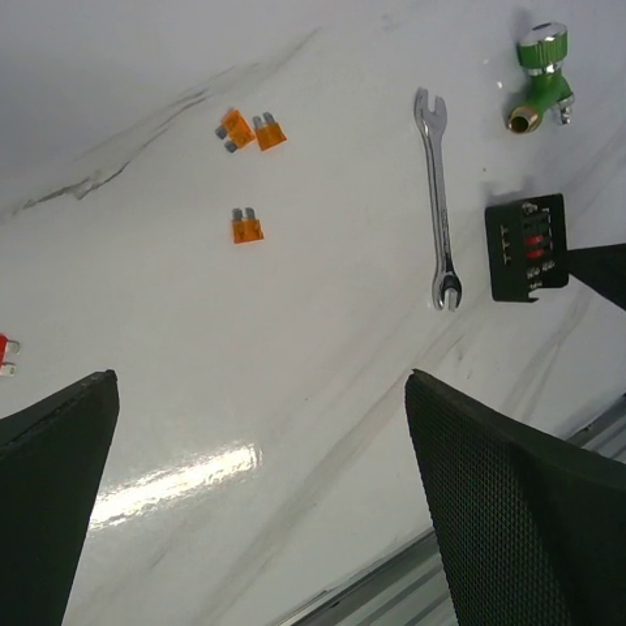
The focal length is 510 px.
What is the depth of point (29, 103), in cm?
22.5
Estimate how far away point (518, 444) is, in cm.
8.9
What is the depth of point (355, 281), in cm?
35.5
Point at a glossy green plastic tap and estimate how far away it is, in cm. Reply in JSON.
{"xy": [543, 48], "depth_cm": 45.5}
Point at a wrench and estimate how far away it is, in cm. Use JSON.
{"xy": [431, 120], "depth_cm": 39.3}
